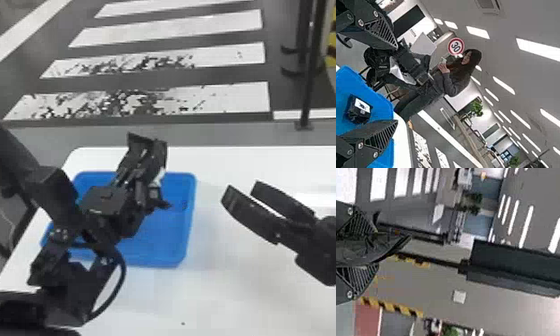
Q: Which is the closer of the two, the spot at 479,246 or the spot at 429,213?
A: the spot at 479,246
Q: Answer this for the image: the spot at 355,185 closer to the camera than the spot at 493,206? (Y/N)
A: Y
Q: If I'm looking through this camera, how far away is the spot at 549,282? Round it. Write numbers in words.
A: one hundred fifty-eight centimetres
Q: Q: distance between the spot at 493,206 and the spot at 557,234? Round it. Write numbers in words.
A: eight hundred thirty-seven centimetres
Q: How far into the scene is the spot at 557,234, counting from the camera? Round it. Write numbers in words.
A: four hundred nine centimetres
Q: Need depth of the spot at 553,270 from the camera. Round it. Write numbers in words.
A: one hundred sixty-two centimetres
